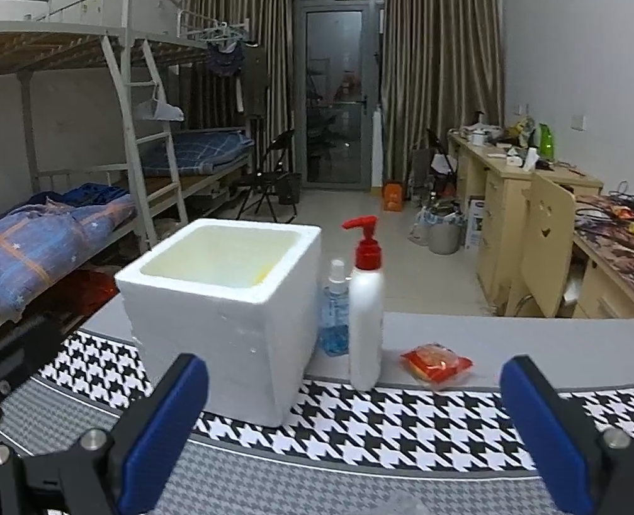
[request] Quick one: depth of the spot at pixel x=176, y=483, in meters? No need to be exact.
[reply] 0.31 m
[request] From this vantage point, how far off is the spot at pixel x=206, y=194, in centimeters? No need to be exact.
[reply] 328 cm
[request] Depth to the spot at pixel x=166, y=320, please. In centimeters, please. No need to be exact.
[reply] 35 cm
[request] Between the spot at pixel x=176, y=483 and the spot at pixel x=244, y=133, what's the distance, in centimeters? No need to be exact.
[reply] 365 cm
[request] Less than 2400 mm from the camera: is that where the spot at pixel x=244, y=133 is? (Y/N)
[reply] N
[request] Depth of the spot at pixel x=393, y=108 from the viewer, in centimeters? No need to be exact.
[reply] 348 cm
